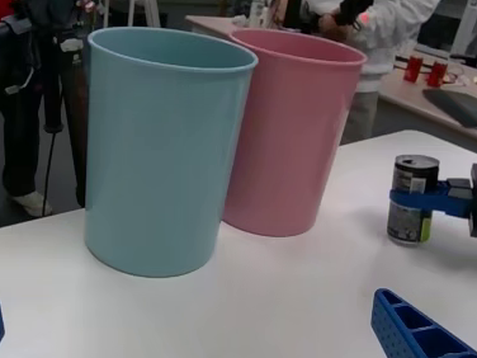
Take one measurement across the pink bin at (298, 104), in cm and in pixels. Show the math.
Actual size ≈ 24.4 cm
Edges: (282, 235), (300, 34)
Apparent size = √((300 − 282)² + (235 − 34)²) = 202 px
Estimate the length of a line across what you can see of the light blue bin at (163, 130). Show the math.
Actual size ≈ 25.2 cm
Edges: (168, 276), (173, 31)
Apparent size = √((173 − 168)² + (276 − 31)²) = 245 px
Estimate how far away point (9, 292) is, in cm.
42.9
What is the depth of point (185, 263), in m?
0.485
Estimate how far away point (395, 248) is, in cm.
60.7
